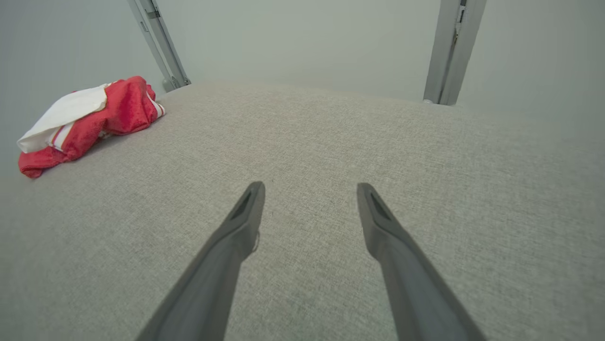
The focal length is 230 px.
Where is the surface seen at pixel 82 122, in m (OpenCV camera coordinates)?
(-0.298, -0.061, 0.304)

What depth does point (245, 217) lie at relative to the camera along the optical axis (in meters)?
0.08

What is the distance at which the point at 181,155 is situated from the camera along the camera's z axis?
11.03 inches

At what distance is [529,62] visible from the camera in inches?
17.04

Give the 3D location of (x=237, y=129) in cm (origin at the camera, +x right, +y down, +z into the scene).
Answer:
(-8.5, -5.2, 30.9)

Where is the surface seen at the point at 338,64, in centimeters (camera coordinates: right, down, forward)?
(9.9, -28.4, 63.7)

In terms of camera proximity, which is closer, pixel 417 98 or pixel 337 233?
pixel 337 233

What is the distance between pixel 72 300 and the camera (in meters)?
0.17

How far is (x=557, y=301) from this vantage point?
11.5cm

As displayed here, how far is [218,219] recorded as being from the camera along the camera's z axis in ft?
0.64

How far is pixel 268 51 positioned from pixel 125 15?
0.56m

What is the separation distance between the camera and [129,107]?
34.2 centimetres

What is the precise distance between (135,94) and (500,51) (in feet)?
2.19

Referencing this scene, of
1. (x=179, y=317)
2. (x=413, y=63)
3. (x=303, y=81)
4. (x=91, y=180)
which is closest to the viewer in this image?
(x=179, y=317)

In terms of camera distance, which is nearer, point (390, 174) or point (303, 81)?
point (390, 174)

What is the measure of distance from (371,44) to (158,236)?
593 millimetres

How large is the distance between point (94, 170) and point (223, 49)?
0.67 meters

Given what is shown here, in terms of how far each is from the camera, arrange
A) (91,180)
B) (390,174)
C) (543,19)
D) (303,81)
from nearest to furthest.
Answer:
(390,174)
(91,180)
(543,19)
(303,81)

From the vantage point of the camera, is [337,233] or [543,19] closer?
[337,233]

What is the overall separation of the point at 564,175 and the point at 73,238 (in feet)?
1.41

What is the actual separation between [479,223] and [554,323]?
6.3cm

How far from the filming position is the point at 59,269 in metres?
0.19

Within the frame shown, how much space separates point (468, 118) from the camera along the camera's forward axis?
271 millimetres
